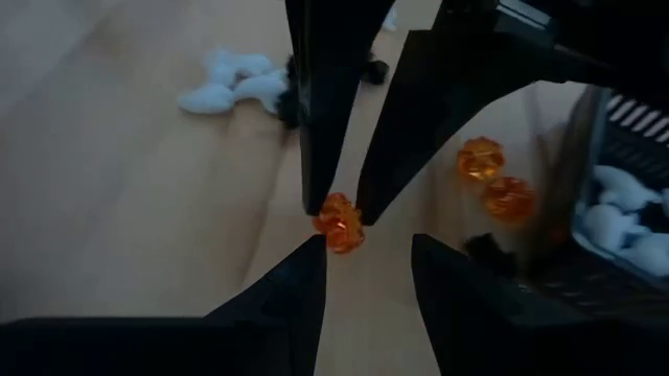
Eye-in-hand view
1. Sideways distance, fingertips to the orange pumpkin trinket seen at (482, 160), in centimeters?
About 6.5 centimeters to the right, I think.
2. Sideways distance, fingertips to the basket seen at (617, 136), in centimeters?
About 16.4 centimeters to the right, I think.
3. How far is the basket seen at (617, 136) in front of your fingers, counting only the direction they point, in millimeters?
I'd say 113 millimeters.
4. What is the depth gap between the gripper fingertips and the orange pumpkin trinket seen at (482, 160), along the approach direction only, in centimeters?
7.5 centimeters.
